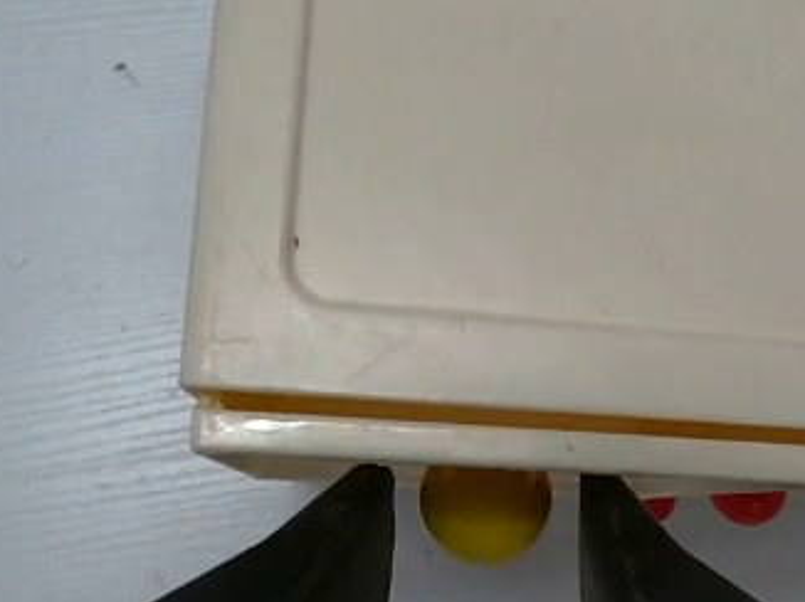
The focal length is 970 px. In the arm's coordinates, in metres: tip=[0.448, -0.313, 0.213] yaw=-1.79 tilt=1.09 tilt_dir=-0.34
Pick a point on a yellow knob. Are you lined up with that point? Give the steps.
Yellow knob: pixel (490, 514)
Going straight down, the gripper lands at: (482, 490)
Gap right in the image ≈ -0.001 m
Gap up in the image ≈ -0.004 m
Image right, in the arm's axes = (cos(yaw), sin(yaw)) = (cos(-1.79), sin(-1.79)) = (-0.217, -0.976)
Image up, in the arm's axes = (-sin(yaw), cos(yaw)) = (0.976, -0.217)
Move = gap right × image right + gap up × image up = -0.001 × (-0.217, -0.976) + (-0.004) × (0.976, -0.217) = (-0.004, 0.002) m
New position = tip + move = (0.448, -0.313) + (-0.004, 0.002) = (0.444, -0.311) m
Distance to move = √((-0.004)² + 0.002²) = 0.004 m
Lined up (within 0.02 m)? 0.004 < 0.02, so yes
